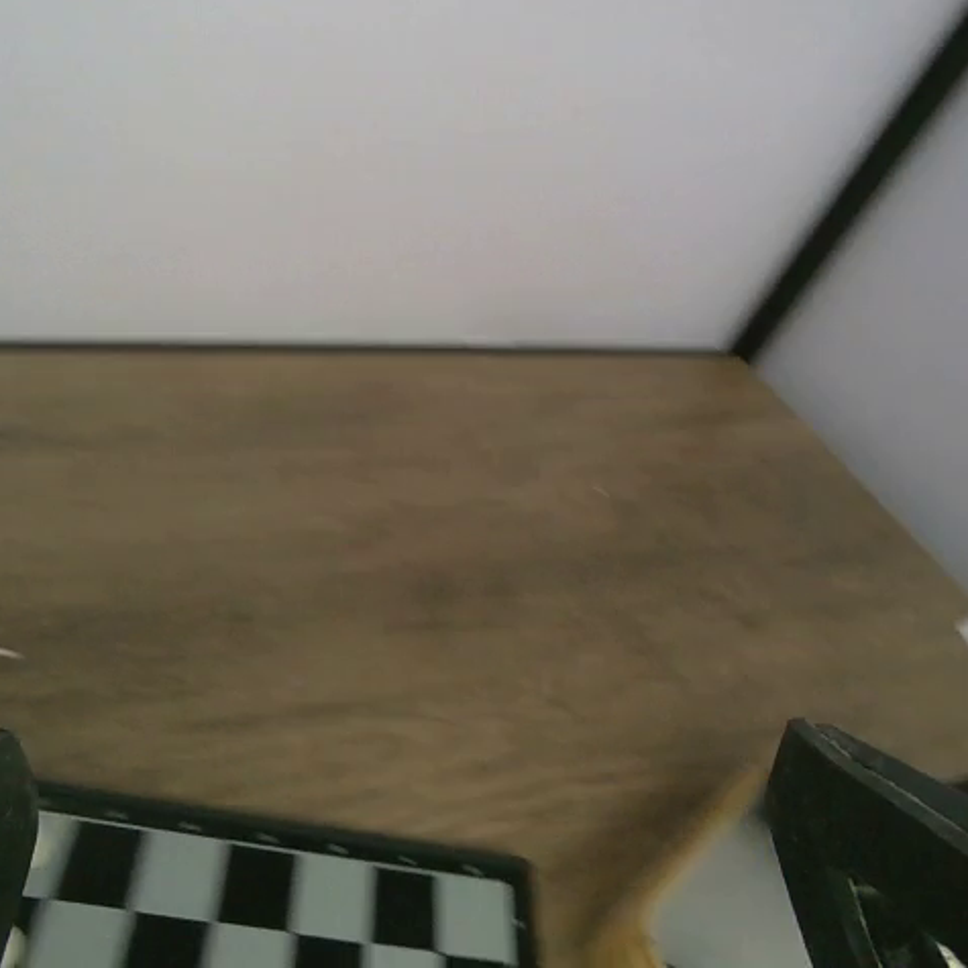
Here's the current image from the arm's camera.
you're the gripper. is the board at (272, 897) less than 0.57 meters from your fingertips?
yes
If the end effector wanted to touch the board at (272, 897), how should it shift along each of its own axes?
left by 0.053 meters, down by 0.221 meters, forward by 0.155 meters
